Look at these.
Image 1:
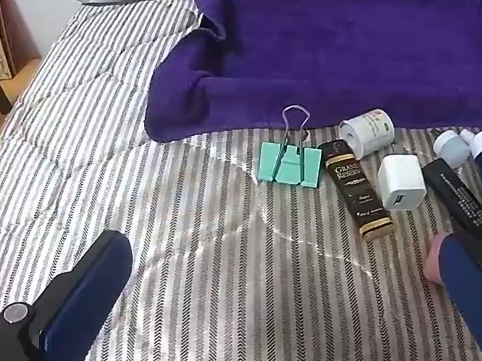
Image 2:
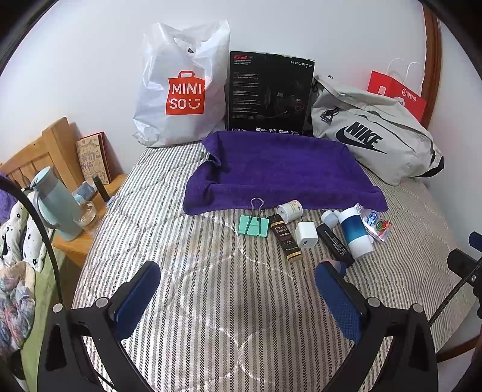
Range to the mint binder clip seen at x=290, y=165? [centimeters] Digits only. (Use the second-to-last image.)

24.9

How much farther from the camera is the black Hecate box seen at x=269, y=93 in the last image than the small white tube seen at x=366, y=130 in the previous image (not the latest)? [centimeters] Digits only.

14.0

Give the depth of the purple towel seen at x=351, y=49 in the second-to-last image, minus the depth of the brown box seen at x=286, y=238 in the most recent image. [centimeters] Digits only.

10.1

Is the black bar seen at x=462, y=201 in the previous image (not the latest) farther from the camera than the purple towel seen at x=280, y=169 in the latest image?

no

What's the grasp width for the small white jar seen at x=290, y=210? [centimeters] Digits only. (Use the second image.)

3.6

